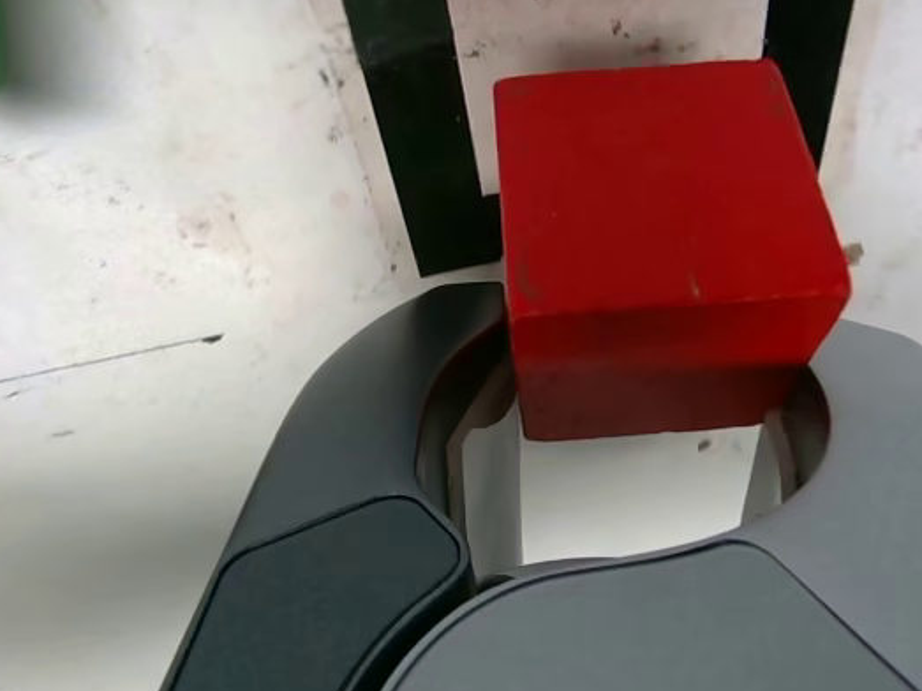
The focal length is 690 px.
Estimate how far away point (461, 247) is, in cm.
16.3
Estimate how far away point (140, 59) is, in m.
0.123
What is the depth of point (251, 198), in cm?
14.5
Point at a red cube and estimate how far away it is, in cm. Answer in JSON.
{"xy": [674, 263], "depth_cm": 8.1}
